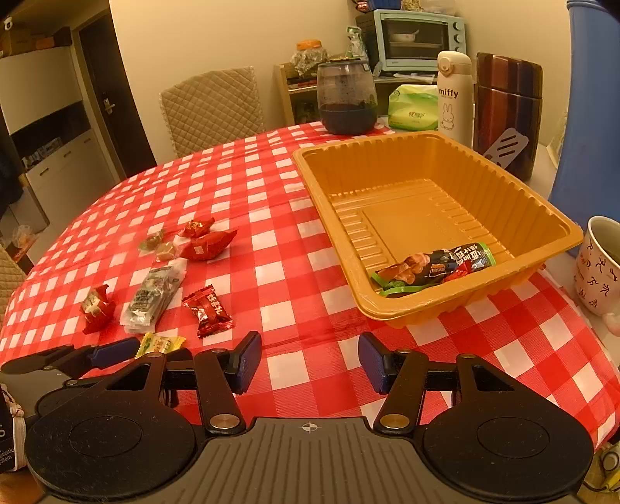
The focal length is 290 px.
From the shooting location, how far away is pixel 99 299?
10.04 inches

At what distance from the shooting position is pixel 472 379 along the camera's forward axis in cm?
6.9

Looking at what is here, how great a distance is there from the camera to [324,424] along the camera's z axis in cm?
5.7

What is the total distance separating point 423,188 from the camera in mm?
358

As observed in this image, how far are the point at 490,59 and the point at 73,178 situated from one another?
2.945m

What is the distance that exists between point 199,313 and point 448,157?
34.6 cm

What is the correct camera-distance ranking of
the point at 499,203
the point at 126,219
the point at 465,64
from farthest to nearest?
the point at 126,219 > the point at 465,64 > the point at 499,203

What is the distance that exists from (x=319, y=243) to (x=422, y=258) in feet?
0.381

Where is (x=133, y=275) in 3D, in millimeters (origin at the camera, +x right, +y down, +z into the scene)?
(-223, 10, 322)

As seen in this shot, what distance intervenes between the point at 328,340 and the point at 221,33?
57.56 inches

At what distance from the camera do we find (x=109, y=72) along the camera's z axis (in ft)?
6.424

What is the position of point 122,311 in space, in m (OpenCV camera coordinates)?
(-0.210, 0.049, 0.277)

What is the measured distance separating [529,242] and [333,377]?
8.82 inches

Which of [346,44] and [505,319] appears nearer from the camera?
[505,319]

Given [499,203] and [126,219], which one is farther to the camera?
[126,219]

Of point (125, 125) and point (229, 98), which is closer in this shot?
point (229, 98)

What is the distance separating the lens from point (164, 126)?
123.4cm

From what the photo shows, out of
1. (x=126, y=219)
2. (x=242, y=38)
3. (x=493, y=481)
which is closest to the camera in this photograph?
(x=493, y=481)

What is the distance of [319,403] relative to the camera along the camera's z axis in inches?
7.12

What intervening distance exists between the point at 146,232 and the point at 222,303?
0.756 feet

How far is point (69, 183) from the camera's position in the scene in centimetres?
184.4

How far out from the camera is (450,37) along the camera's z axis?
86.5 centimetres

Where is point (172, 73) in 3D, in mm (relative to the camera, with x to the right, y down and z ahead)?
(-667, -953, 1065)
